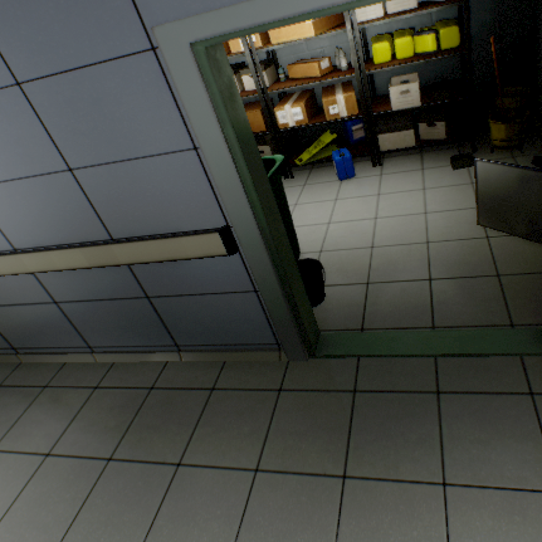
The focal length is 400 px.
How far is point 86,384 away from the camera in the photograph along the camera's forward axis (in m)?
3.46

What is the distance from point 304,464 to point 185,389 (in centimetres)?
109

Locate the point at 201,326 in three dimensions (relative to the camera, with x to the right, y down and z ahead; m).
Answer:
(-0.47, 0.37, 3.00)

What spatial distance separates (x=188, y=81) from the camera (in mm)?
1813

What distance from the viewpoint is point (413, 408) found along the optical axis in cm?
236

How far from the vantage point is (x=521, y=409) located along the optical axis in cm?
214

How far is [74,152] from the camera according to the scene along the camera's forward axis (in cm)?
230

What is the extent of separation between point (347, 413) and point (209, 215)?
142cm

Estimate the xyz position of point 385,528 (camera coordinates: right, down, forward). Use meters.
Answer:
(0.54, 1.18, 1.98)

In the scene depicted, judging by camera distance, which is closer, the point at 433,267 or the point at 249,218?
the point at 249,218

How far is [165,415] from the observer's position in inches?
116

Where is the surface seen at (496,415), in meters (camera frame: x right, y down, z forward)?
(1.23, 0.78, 2.16)

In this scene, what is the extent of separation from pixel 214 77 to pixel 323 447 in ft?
6.67

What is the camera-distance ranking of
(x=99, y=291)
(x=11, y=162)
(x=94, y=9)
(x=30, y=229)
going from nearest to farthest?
(x=94, y=9), (x=11, y=162), (x=30, y=229), (x=99, y=291)

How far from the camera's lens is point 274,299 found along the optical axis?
2.59 meters

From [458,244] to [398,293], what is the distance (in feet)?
2.51

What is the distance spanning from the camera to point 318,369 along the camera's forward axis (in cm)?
280

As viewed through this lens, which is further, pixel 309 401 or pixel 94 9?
pixel 309 401

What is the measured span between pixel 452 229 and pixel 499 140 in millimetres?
1582

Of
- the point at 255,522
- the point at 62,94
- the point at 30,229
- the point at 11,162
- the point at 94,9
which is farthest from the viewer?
the point at 30,229

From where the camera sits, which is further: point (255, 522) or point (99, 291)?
point (99, 291)

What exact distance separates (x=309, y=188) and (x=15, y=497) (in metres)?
3.81

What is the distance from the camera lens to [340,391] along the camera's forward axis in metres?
2.61
